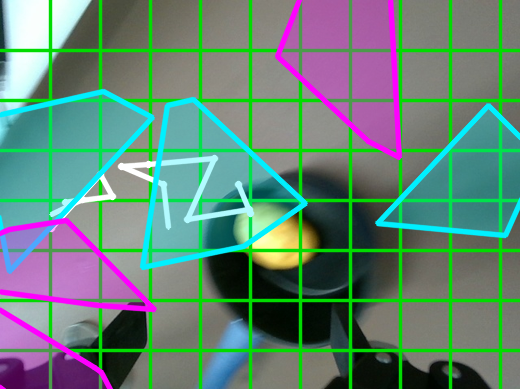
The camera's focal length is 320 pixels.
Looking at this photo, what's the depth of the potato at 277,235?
32.9cm
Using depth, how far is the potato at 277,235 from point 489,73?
23.6cm
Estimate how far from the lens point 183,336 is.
52.6cm
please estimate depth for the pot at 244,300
36.3cm
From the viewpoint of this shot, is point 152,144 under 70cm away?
Yes
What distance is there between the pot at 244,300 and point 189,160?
19.8cm
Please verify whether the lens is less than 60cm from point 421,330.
Yes
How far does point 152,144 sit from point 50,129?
24.1cm
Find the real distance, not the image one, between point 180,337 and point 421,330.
37.7cm
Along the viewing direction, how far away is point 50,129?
55.0cm
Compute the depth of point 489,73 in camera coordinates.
26.1cm
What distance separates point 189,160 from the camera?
42.7cm
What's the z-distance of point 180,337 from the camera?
53.1cm
